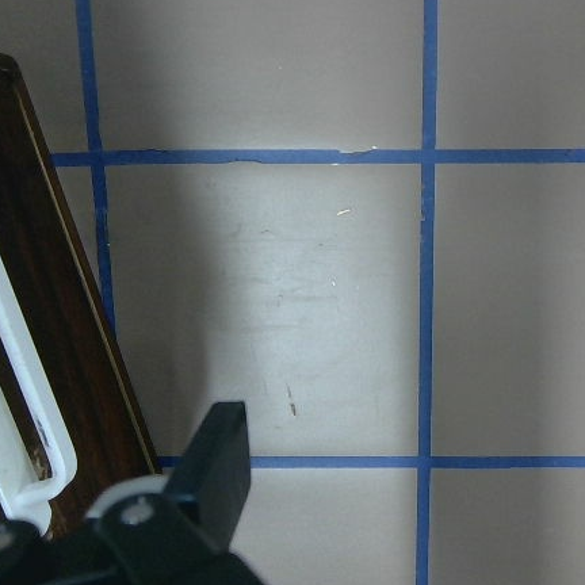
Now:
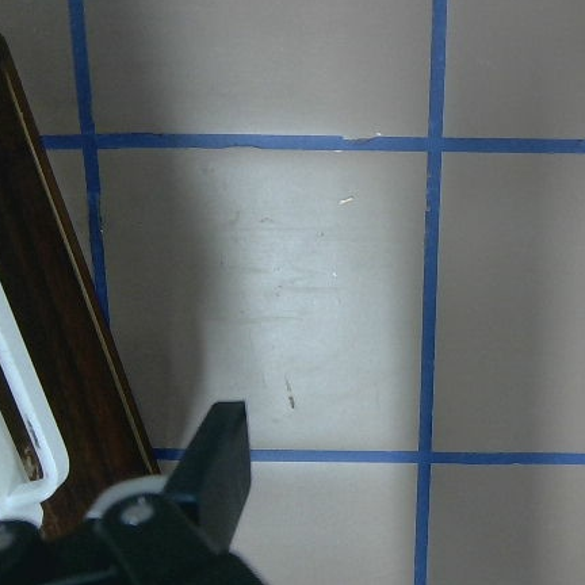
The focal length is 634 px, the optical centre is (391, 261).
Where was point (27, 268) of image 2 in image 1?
[37, 279]
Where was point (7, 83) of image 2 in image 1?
[19, 103]
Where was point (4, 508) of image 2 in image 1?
[14, 506]
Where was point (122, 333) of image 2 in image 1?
[128, 343]
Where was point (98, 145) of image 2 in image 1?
[105, 162]
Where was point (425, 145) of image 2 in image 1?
[419, 157]
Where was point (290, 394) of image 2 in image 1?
[291, 401]
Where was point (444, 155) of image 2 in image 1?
[437, 166]
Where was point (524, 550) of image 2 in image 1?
[524, 555]
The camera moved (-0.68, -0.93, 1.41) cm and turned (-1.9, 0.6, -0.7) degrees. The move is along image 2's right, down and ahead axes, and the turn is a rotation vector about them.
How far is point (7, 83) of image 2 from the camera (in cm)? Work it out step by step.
Match in image 1: (19, 103)
Lens distortion: small
With the camera's turn undone = (19, 103) rotated by (1.9, -0.6, 0.7) degrees = (9, 75)
Disparity in y = 75 - 83 = -8 px, too small to triangulate
Estimated depth ≈ 40.7 cm
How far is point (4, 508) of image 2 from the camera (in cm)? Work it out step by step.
Match in image 1: (14, 506)
Lens distortion: small
With the camera's turn undone = (14, 506) rotated by (1.9, -0.6, 0.7) degrees = (7, 479)
Disparity in y = 479 - 508 = -29 px
Pixels from centre = 479 - 261 = 218 px
Depth = (focal length * move down - pixels from centre * move ahead) / disparity = (634 * (-0.93) - 218 * 1.41) / (-29) = (-589.62 - 307.38) / (-29) = -897 / (-29) = 30.9 cm
